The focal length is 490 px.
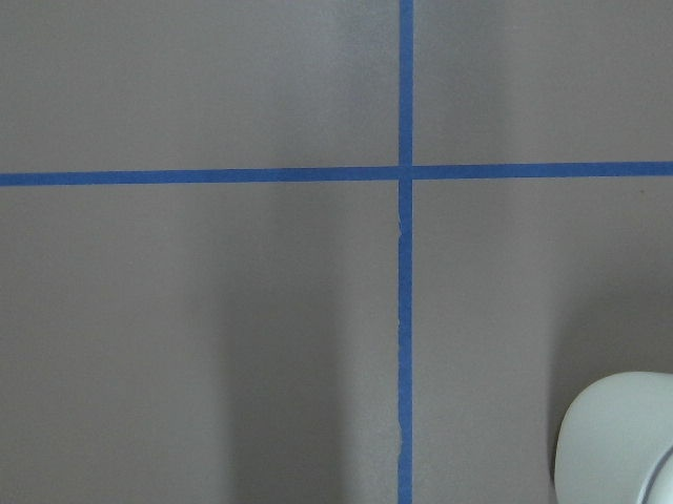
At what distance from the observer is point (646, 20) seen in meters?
0.34

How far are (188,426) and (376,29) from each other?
0.33 m

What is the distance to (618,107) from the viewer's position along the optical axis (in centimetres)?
34.1

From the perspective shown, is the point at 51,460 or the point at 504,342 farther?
the point at 51,460

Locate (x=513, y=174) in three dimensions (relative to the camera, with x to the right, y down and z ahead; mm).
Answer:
(125, -54, 347)

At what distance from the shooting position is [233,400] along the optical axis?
1.196 feet

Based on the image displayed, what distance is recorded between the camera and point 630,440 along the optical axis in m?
0.25

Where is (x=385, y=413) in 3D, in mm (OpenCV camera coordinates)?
(35, 119, 354)

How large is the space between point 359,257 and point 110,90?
0.23 meters

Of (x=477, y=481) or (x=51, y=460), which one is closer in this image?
(x=477, y=481)

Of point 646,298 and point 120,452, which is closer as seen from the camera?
point 646,298

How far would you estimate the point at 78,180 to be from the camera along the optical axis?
1.244ft

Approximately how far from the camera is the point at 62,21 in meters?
0.38

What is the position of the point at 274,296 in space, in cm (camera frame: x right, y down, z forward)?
(-4.7, 3.5, 36.3)

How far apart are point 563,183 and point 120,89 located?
1.111 feet

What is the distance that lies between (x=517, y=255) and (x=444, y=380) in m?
0.10

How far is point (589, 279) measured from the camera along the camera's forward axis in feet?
1.12

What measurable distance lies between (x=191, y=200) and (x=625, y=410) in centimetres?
31.7

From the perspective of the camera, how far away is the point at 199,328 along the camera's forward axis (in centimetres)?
36.8

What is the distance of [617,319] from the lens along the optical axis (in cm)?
33.9

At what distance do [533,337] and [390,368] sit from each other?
0.10 m
